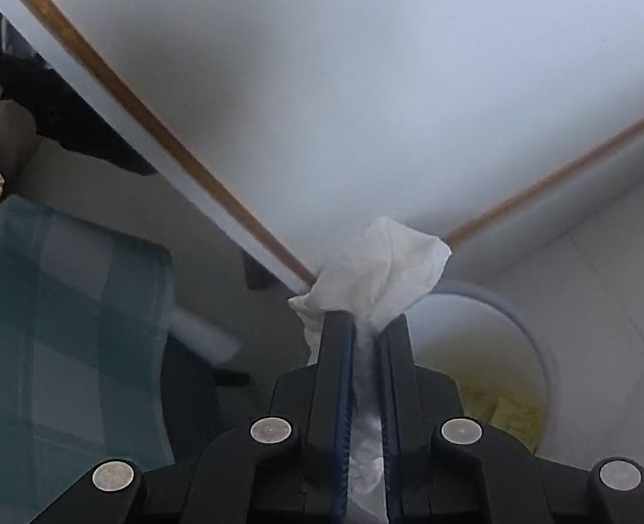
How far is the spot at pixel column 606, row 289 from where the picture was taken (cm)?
50.8 cm
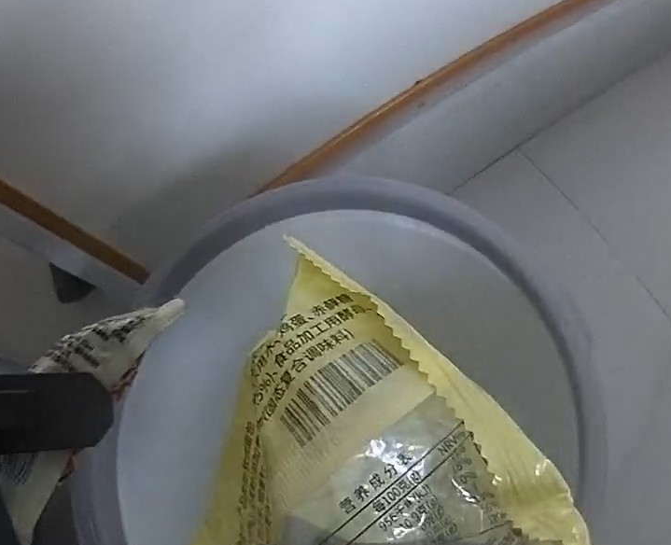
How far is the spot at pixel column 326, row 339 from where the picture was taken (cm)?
12.1 cm
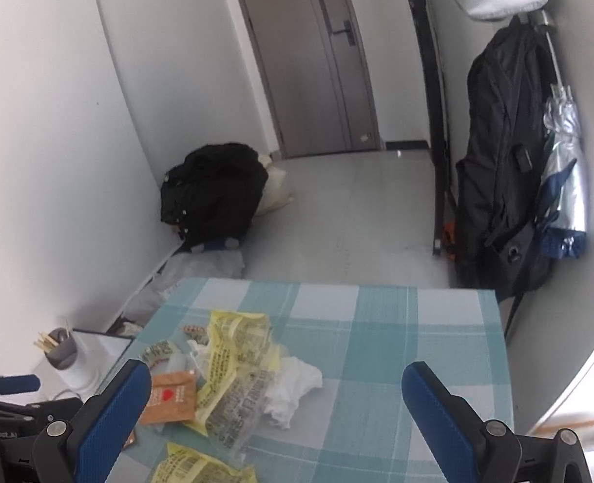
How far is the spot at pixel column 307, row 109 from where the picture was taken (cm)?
229.1 cm
